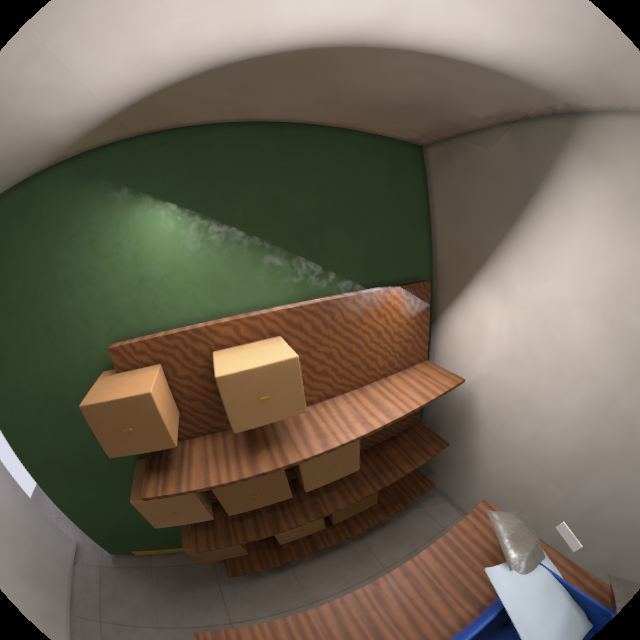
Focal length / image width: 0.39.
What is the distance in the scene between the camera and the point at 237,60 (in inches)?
14.35

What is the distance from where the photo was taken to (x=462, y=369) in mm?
1212

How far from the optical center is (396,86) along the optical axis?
1.753 feet

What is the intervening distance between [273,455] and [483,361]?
1.06 meters

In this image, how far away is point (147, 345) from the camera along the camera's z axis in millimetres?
725

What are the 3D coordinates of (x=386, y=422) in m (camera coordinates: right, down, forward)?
(0.259, 0.399, 0.904)

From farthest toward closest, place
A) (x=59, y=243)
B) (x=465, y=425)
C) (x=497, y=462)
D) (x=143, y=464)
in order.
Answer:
(x=465, y=425) > (x=497, y=462) > (x=143, y=464) > (x=59, y=243)

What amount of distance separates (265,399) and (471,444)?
4.128 ft

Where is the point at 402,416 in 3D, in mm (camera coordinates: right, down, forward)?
(332, 388, 928)

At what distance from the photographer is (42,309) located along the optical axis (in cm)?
54.3

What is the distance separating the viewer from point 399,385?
1.14 m

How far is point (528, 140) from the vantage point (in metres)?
0.56

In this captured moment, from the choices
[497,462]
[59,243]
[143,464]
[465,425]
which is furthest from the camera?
[465,425]

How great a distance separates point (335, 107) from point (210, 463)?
137.2 cm

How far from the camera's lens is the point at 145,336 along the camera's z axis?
2.453 ft

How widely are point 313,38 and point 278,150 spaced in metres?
0.51

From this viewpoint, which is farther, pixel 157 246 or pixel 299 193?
pixel 299 193

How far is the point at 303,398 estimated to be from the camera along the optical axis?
800 millimetres

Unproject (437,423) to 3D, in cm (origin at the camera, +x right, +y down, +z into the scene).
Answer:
(77.8, 68.5, 144.9)

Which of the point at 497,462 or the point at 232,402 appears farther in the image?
the point at 497,462

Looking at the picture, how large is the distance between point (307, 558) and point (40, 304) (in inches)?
77.07

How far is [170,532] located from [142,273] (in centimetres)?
155.5

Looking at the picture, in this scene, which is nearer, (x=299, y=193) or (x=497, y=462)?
(x=299, y=193)
